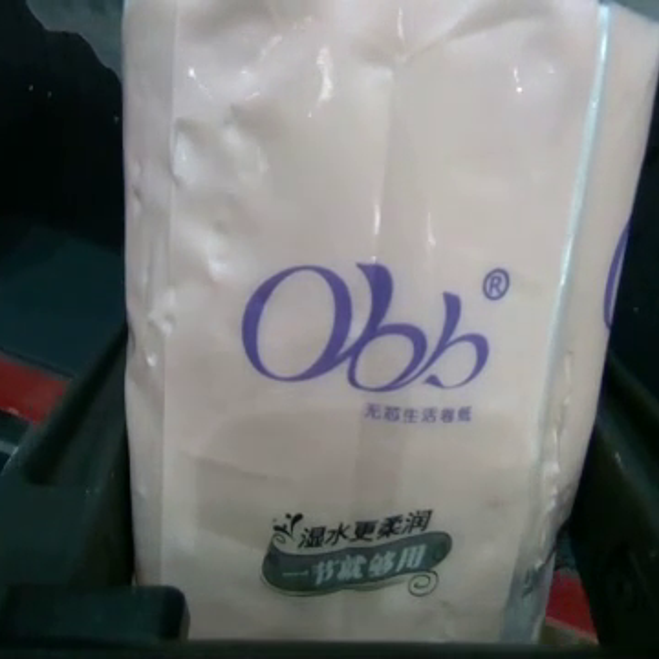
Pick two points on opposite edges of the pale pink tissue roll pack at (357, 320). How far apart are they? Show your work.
Physical size ≈ 6.6 cm
Edges: (130, 320), (610, 320)
Size in the image = 610 - 130 = 480 px
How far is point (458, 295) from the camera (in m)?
0.072
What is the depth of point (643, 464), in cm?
8.5
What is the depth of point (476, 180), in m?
0.069
